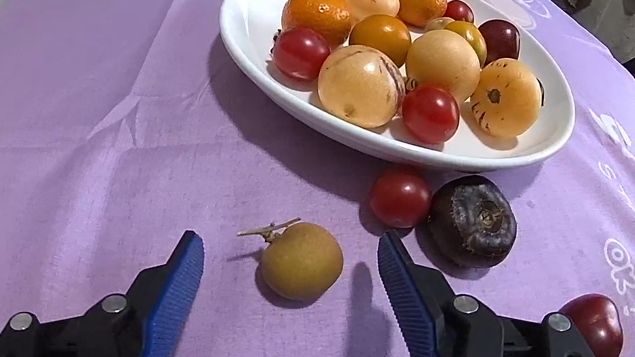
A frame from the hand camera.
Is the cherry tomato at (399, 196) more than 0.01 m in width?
Yes
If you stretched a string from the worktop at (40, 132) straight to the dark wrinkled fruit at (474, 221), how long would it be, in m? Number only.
0.240
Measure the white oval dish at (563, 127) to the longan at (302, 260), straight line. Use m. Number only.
0.174
